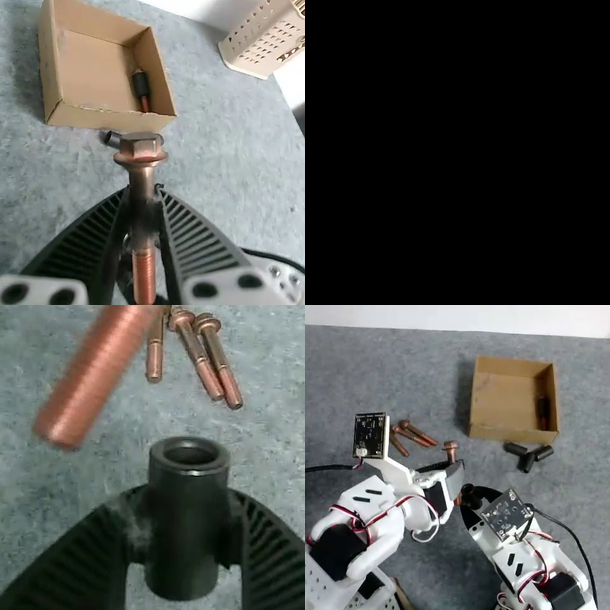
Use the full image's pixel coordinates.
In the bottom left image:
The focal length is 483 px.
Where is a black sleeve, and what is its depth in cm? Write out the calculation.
Pixel: (189, 509)
Edges: (185, 436), (185, 600)
Apparent size = 600 - 436 = 164 px
Actual size ≈ 3.8 cm
Depth = focal length · actual size / apparent size = 483 · 3.8 / 164 = 11.2 cm
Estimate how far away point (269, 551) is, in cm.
10.1
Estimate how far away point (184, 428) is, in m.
0.293
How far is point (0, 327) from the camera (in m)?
0.312
